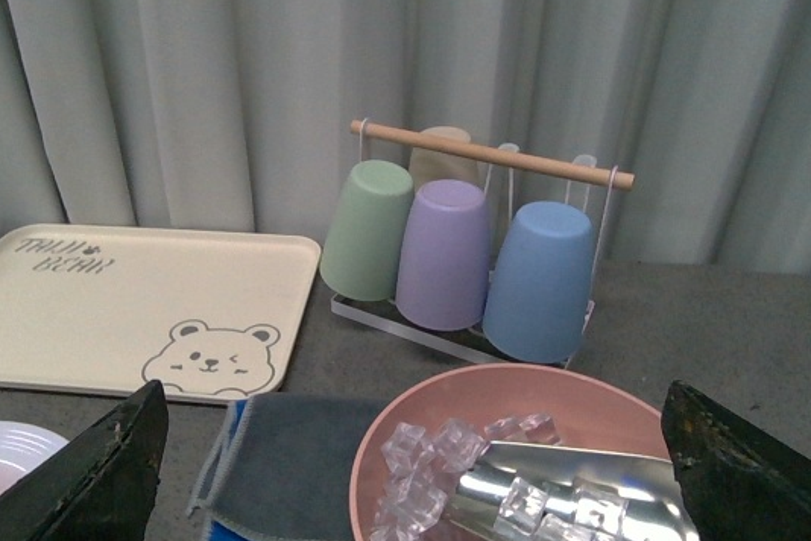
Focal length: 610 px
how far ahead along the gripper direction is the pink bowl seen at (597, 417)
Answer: 20.3 cm
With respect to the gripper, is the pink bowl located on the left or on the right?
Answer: right
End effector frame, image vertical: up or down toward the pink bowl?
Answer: down
